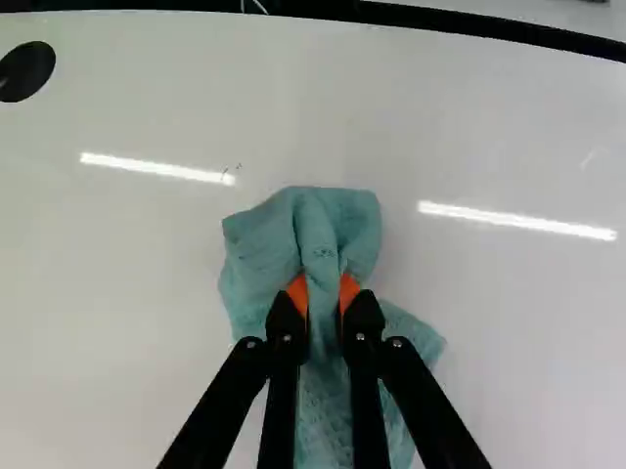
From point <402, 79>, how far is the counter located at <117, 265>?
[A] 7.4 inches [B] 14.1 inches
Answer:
[B] 14.1 inches
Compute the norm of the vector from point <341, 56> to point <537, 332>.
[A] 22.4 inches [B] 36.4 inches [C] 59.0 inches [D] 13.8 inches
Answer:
[D] 13.8 inches
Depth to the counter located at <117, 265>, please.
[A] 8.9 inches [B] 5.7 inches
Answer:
[A] 8.9 inches
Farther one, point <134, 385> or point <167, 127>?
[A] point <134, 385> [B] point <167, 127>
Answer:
[B] point <167, 127>
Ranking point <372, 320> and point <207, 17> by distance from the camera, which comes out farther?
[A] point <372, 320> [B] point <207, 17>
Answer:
[B] point <207, 17>
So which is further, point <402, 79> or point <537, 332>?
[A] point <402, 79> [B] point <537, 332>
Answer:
[A] point <402, 79>
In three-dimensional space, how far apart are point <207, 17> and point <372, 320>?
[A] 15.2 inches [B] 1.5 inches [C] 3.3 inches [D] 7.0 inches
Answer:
[A] 15.2 inches
